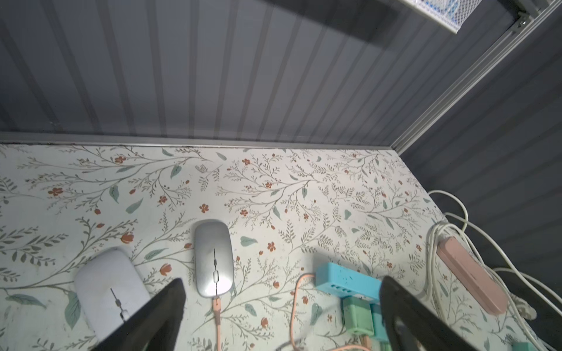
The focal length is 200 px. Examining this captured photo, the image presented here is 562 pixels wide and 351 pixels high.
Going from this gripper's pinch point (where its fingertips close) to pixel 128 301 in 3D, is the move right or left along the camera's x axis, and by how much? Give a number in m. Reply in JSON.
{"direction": "left", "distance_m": 0.187}

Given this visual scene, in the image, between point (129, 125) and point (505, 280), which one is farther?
point (505, 280)

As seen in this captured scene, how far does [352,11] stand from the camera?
368mm

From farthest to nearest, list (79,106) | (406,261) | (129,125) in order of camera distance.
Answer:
(406,261), (129,125), (79,106)

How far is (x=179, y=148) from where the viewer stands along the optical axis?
0.422 metres

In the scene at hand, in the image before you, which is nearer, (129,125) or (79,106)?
(79,106)

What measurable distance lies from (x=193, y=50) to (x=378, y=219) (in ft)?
1.762

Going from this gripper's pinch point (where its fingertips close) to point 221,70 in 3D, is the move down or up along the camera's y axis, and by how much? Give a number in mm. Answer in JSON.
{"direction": "up", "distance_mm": 238}

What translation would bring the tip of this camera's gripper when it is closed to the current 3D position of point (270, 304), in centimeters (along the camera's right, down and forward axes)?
(-1.7, 14.2, 21.7)

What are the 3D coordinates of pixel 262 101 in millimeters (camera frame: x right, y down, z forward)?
(-42, -161, 459)

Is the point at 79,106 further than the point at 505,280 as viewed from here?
No

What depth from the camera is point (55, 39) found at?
0.896ft

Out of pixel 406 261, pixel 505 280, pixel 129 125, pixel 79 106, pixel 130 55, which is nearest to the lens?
pixel 130 55

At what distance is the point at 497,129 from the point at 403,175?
260mm

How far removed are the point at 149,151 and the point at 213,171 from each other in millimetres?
126

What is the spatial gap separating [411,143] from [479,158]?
0.682ft

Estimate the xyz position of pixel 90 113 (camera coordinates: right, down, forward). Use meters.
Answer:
(-0.352, -0.106, 0.363)

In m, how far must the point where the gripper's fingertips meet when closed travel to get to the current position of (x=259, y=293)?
0.258

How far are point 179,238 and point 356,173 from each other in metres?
0.493

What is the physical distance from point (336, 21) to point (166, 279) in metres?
0.501

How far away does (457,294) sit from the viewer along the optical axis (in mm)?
458

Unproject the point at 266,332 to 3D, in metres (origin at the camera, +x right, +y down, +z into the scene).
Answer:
(-0.022, 0.218, 0.290)

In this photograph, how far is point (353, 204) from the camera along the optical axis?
0.511m

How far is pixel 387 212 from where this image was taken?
54.2 centimetres

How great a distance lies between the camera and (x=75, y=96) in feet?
1.096

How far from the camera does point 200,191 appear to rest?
0.382 metres

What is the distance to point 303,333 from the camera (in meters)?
0.306
